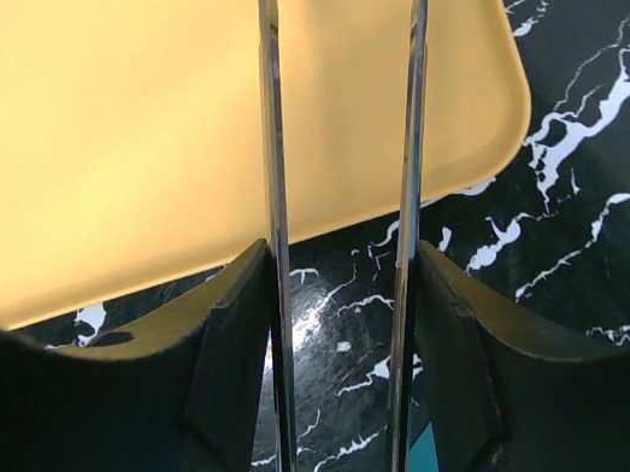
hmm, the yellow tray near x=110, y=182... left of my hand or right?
Should be left.

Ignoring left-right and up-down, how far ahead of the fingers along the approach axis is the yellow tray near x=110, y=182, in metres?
About 0.06 metres, forward only.

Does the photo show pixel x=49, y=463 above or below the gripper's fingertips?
In the photo, pixel x=49, y=463 is below the gripper's fingertips.

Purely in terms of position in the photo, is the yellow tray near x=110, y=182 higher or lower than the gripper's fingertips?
The yellow tray near x=110, y=182 is higher in the photo.

